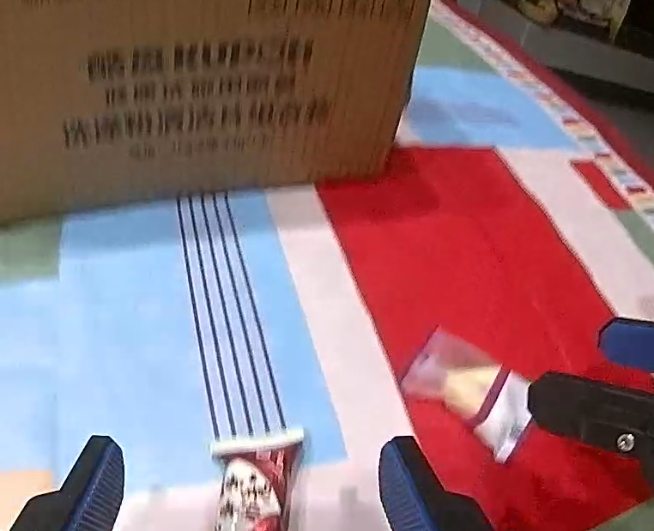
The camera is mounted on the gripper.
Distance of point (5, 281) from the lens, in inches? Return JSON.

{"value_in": 8.8}

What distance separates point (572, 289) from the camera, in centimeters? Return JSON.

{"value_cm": 29.1}

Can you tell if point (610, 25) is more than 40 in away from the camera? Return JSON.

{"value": true}

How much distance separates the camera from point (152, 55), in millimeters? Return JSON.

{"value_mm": 210}

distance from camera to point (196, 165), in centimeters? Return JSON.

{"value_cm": 26.7}

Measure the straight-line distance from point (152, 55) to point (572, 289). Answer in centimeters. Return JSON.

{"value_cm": 25.7}

